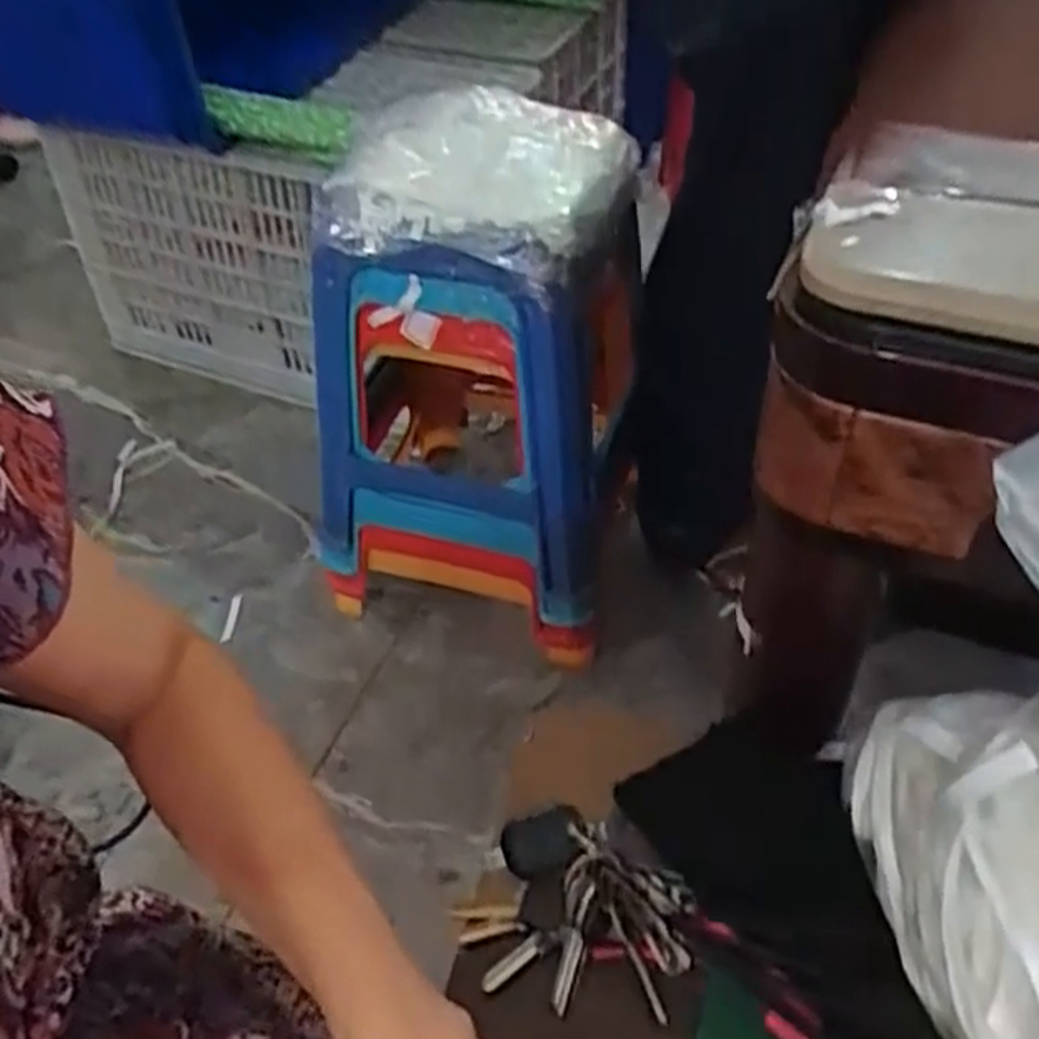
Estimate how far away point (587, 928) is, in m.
0.450
